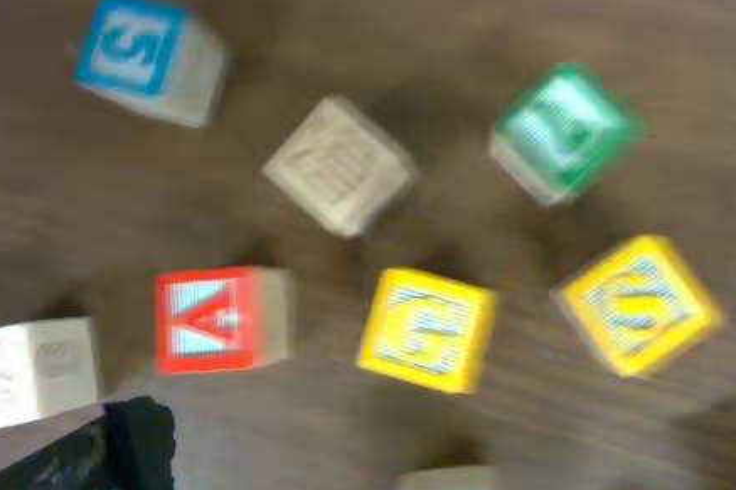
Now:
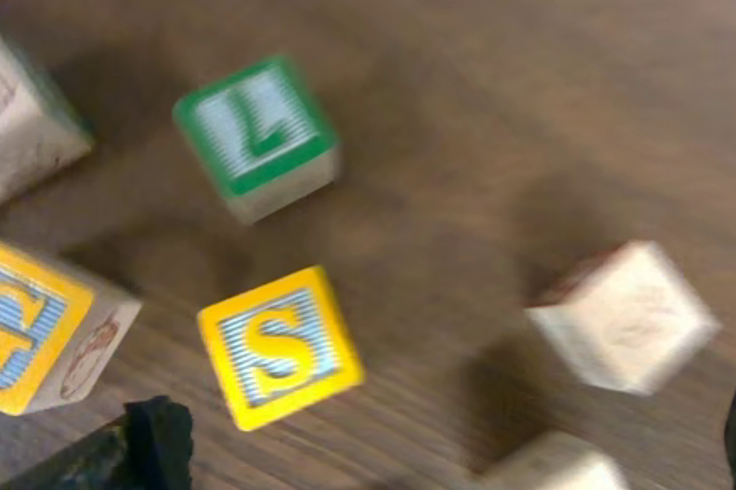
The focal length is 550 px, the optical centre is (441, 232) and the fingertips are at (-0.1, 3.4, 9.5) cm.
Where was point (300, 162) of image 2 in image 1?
[612, 145]
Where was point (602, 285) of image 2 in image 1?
out of view
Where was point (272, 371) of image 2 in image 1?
[637, 325]
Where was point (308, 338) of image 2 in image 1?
[660, 294]
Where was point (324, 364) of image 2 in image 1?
[677, 312]
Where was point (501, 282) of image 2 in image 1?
out of view
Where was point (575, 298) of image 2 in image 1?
out of view
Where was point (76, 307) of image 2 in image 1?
[476, 306]
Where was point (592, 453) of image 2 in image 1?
out of view
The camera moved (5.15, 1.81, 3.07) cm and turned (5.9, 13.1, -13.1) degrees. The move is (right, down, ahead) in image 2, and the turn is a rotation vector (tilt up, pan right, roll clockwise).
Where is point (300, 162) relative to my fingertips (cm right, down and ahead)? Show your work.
Match in image 1: (612, 145)
Lens distortion: small
Corrected for the turn = (612, 145) rotated by (-5.9, -13.1, 13.1) degrees = (489, 230)
Disparity in x = 489 - 300 = 189 px
Pixels from centre = 489 - 441 = 48 px
Depth = (focal length * move right - pixels from centre * move ahead) / disparity = (550 * 5.15 - 48 * 3.07) / 189 = (2832.5 - 147.36) / 189 = 2685.14 / 189 = 14.2 cm
Right of the camera = (x - centre x) * depth / focal length = (300 - 441) * 14.2 / 550 = -3.6 cm
Down from the camera = (y - centre y) * depth / focal length = (162 - 232) * 14.2 / 550 = -1.8 cm
Offset = (right, down, depth) - fingertips = (-3.6, -1.8, 14.2) - (-0.1, 3.4, 9.5) = (-3.5, -5.2, 4.7) cm
Would the fingertips close on that exact spot? no
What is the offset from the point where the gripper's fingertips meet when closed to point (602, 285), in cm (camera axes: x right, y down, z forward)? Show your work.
Match in image 1: out of view, so can't triangulate
Estimated depth: about 15.0 cm
Right of the camera = (x - centre x) * depth / focal length = (602 - 441) * 15.0 / 550 = 4.4 cm
Down from the camera = (y - centre y) * depth / focal length = (285 - 232) * 15.0 / 550 = 1.4 cm
Offset = (right, down, depth) - fingertips = (4.4, 1.4, 15.0) - (-0.1, 3.4, 9.5) = (4.5, -2.0, 5.5) cm
Would the fingertips close on that exact spot? no
